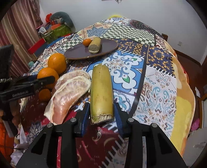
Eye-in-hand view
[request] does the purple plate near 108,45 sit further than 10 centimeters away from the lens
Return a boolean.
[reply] True
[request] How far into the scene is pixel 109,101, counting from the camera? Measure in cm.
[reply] 10.7 centimeters
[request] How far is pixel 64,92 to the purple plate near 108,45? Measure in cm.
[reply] 21.3 centimeters
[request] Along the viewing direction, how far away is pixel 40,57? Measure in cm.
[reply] 36.0 centimeters
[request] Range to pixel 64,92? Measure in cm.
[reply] 14.3 centimeters
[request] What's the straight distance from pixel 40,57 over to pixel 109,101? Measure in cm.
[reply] 49.4 centimeters
